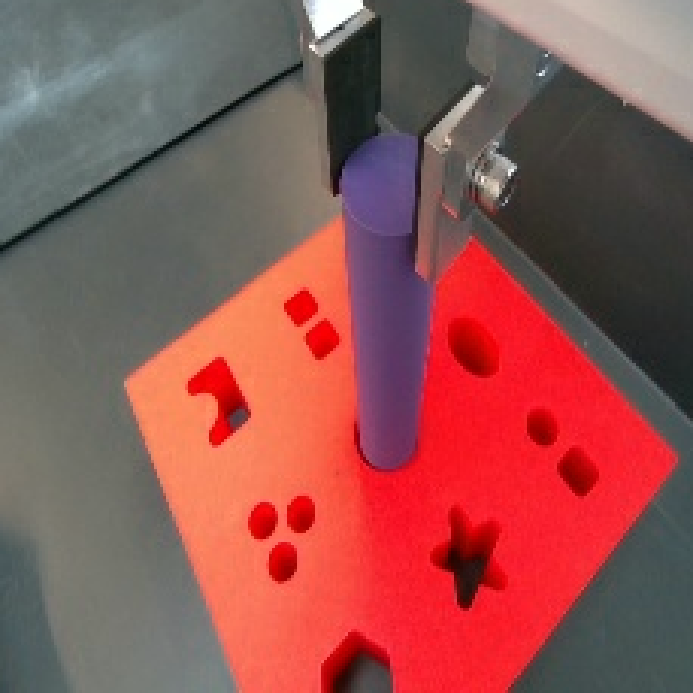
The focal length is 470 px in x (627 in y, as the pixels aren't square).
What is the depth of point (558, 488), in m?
0.246
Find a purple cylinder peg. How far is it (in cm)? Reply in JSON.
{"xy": [388, 301], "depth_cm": 15.7}
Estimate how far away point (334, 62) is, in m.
0.132
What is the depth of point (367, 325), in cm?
17.1
